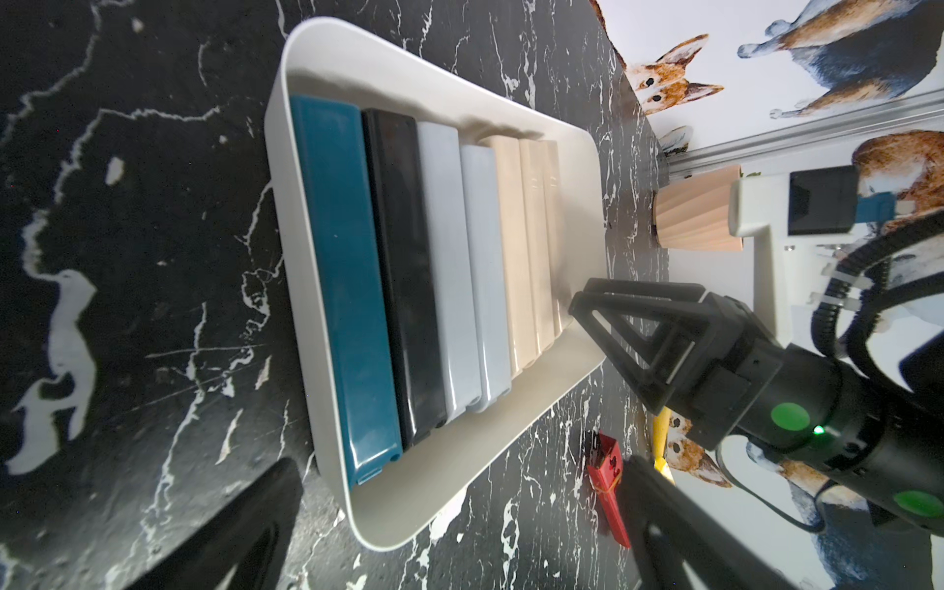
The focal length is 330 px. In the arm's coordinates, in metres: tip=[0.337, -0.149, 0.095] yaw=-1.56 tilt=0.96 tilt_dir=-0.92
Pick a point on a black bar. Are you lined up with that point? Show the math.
Black bar: pixel (403, 276)
Spot straight below the gripper: (366, 432)
Error right in the picture ~ 0.013 m
Error up in the picture ~ 0.057 m
Picture right, in the arm's axes = (cos(yaw), sin(yaw)) = (cos(-1.56), sin(-1.56)) = (0.011, -1.000)
Picture up, in the arm's axes = (-sin(yaw), cos(yaw)) = (1.000, 0.011)
Move = error right * picture right + error up * picture up = 0.013 * (0.011, -1.000) + 0.057 * (1.000, 0.011) = (0.057, -0.012) m
New position = tip + move = (0.337, -0.149) + (0.057, -0.012) = (0.394, -0.161) m
Distance to move = sqrt(0.057**2 + (-0.012)**2) = 0.058 m
Lined up (within 0.02 m)? 0.058 >= 0.02, so no
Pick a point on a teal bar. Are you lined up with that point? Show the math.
Teal bar: pixel (347, 285)
Spot straight below the gripper: (366, 432)
Error right in the picture ~ -0.011 m
Error up in the picture ~ 0.052 m
Picture right, in the arm's axes = (cos(yaw), sin(yaw)) = (cos(-1.56), sin(-1.56)) = (0.011, -1.000)
Picture up, in the arm's axes = (-sin(yaw), cos(yaw)) = (1.000, 0.011)
Move = error right * picture right + error up * picture up = -0.011 * (0.011, -1.000) + 0.052 * (1.000, 0.011) = (0.052, 0.012) m
New position = tip + move = (0.337, -0.149) + (0.052, 0.012) = (0.389, -0.137) m
Distance to move = sqrt(0.052**2 + 0.012**2) = 0.053 m
Lined up (within 0.02 m)? 0.053 >= 0.02, so no
